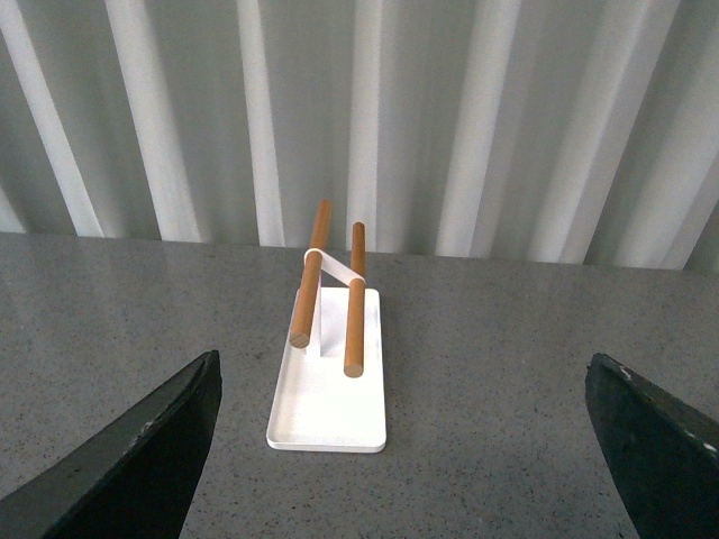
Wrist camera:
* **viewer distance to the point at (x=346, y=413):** 42.7 cm
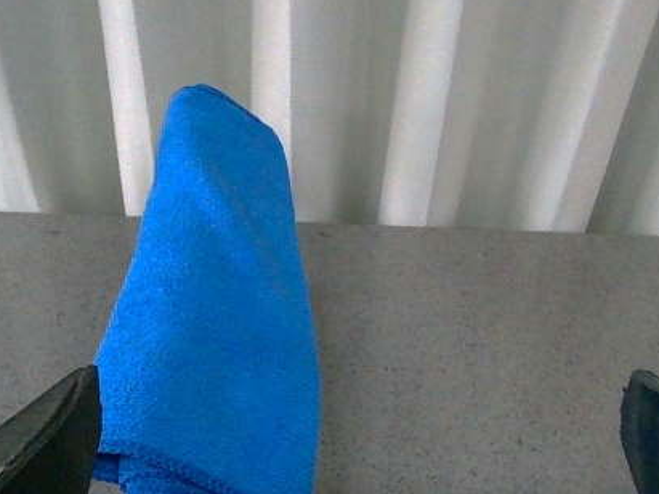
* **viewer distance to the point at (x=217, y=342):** 30.4 cm
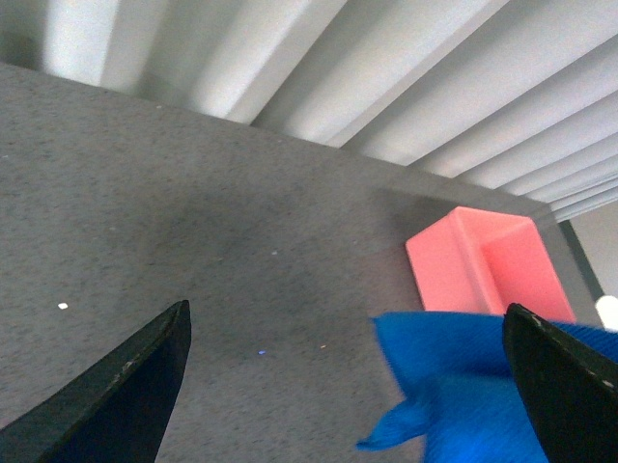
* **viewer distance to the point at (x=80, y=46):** 35.7 cm
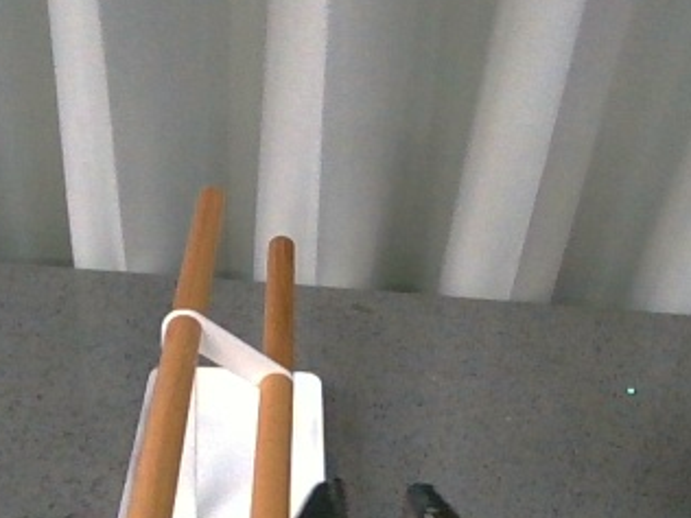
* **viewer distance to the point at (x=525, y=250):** 65.5 cm
